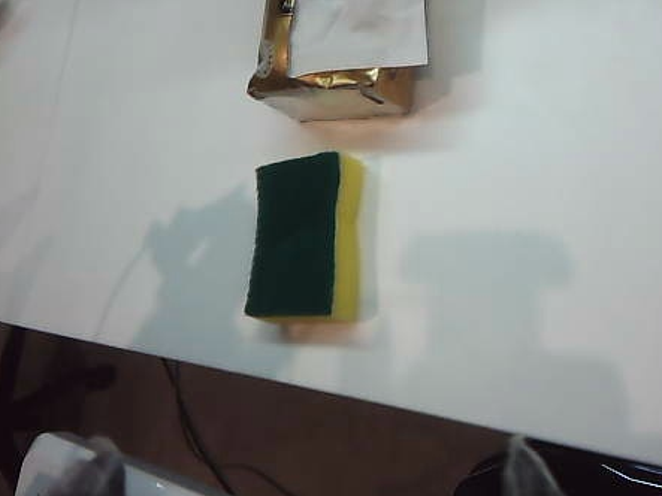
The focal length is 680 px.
| the sponge left/right from fingers | left 4.4cm |
| the tissue pack separation from fingertips | 33.6cm |
| forward gap from the jaw tips along the gripper's pointing direction to the sponge | 27.9cm |
